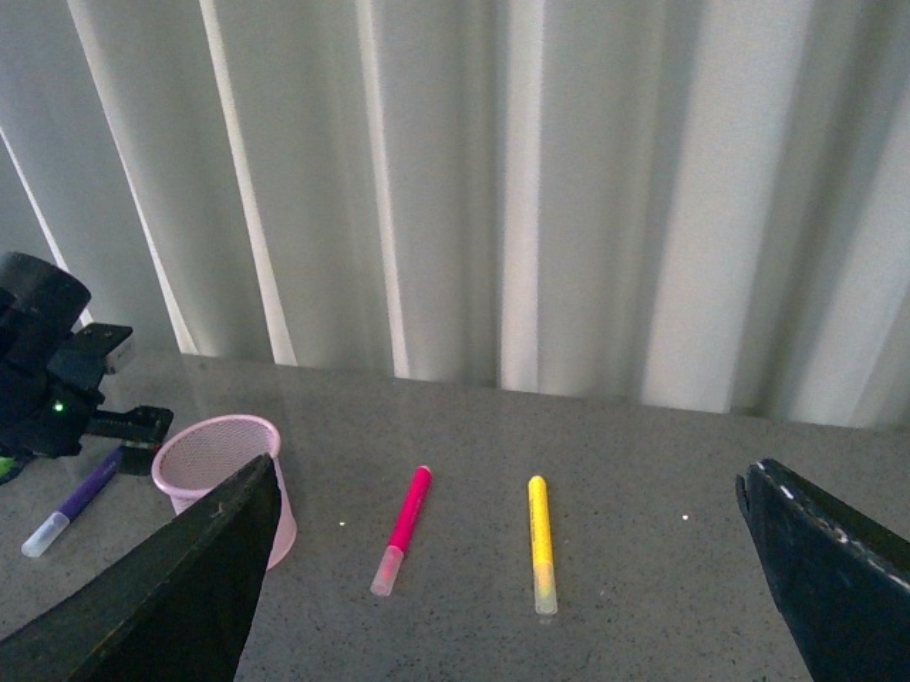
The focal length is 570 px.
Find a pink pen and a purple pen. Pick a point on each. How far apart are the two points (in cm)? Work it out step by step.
Pink pen: at (400, 540), depth ≈ 46.2 cm
Purple pen: at (64, 515), depth ≈ 49.7 cm
Offset in the image plane ≈ 30.2 cm
Depth offset = 49.7 - 46.2 = 3.5 cm
Straight-line distance = √(offset in the image plane² + depth offset²) = √(30.2² + 3.5²) = 30.4 cm
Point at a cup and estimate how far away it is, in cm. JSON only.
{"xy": [213, 448], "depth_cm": 45.1}
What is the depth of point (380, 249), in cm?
64.0
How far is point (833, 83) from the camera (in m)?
0.475
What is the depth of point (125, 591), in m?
0.067
